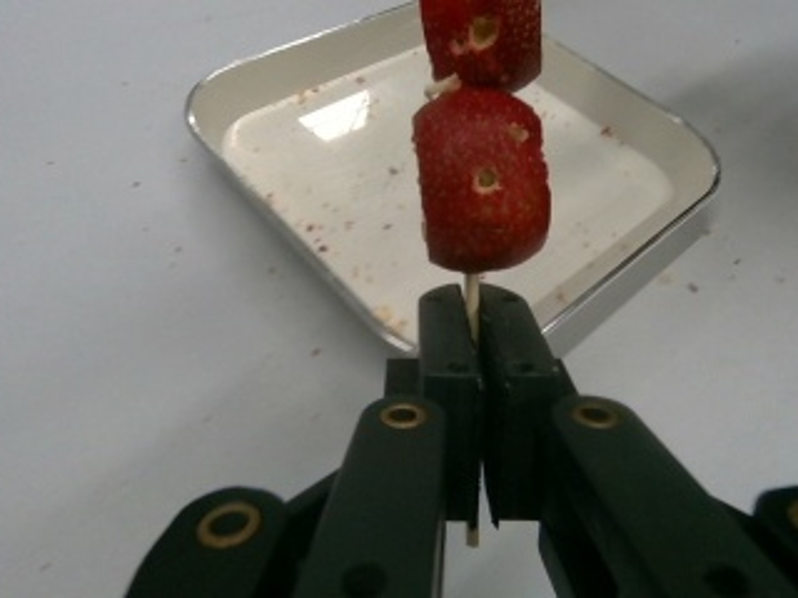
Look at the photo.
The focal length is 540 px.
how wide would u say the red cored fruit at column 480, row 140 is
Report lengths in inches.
approximately 0.8 in
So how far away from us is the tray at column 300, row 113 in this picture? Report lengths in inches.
approximately 8.3 in
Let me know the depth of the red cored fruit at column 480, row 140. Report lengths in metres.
approximately 0.079 m
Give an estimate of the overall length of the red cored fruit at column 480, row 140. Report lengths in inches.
approximately 1.1 in
